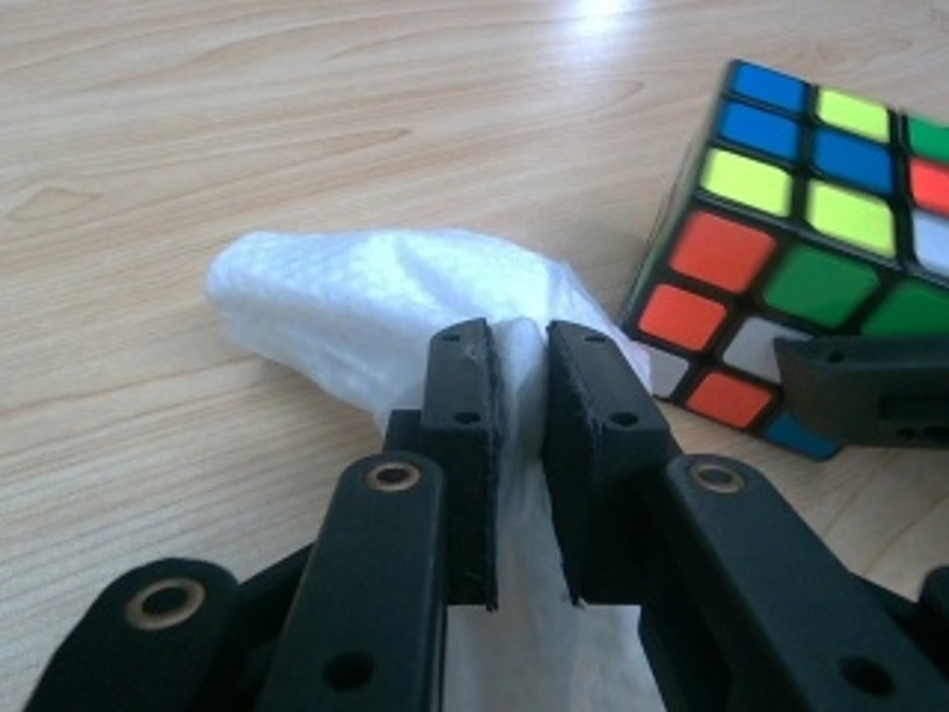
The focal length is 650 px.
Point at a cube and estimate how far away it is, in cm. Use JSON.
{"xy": [825, 232], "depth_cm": 11.0}
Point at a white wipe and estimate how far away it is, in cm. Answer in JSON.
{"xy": [336, 304], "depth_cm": 10.1}
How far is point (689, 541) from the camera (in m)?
0.060
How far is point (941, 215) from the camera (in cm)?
11.7
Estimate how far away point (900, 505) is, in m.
0.147
